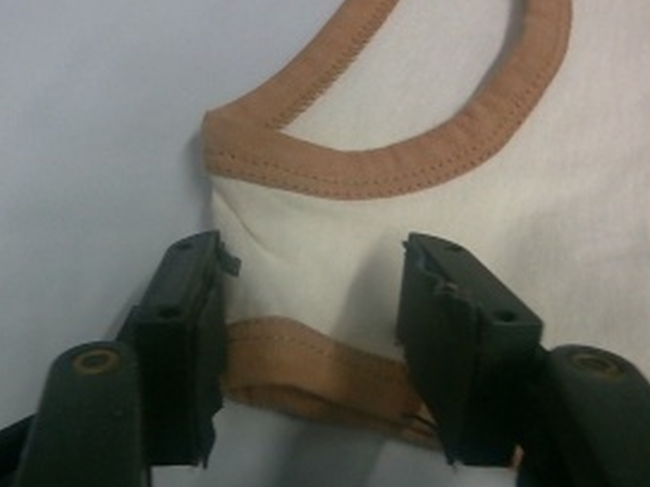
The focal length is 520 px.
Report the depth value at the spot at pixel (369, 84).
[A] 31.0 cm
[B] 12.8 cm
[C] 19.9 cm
B

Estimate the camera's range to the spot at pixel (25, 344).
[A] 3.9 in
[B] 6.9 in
A

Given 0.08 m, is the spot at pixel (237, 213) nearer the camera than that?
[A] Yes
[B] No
B

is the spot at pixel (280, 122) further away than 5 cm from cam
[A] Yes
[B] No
A

